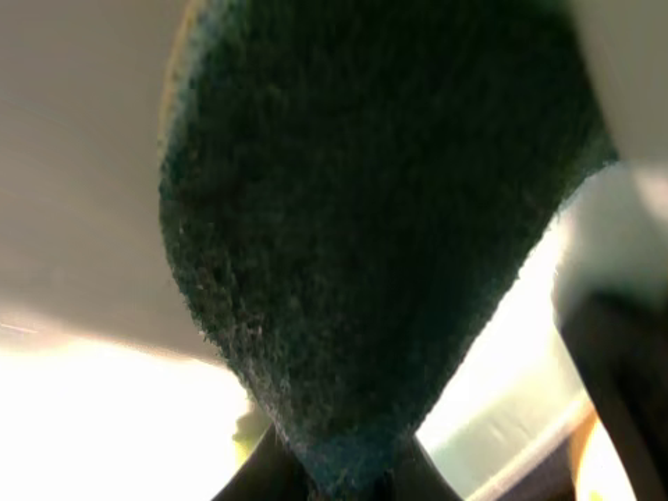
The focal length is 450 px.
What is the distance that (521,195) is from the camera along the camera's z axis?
0.071 m

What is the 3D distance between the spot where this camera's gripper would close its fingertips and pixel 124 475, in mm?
56

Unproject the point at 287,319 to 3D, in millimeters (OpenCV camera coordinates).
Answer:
(-7, 11, 71)

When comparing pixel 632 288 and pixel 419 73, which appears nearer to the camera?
pixel 419 73

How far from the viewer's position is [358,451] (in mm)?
72

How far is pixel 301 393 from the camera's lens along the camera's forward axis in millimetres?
72

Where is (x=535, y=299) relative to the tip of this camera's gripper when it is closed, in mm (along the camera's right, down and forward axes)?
(49, -22, 13)

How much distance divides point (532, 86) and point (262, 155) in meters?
0.041

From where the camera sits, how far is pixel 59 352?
8.2cm

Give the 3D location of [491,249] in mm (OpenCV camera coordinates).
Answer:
(25, 0, 72)

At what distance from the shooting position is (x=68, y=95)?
0.060 m

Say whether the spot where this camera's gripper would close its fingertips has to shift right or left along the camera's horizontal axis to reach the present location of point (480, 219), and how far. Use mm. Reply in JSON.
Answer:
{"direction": "right", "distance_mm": 23}

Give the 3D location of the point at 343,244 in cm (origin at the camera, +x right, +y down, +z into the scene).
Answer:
(0.1, -0.1, 6.7)

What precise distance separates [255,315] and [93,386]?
4.2 centimetres

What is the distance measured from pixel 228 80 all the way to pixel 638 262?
0.262 feet

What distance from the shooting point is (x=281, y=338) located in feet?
0.233

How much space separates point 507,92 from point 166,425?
0.315 ft

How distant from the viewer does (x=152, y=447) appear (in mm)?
105

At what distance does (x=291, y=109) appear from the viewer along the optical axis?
64 mm

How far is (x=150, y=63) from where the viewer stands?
0.061 meters
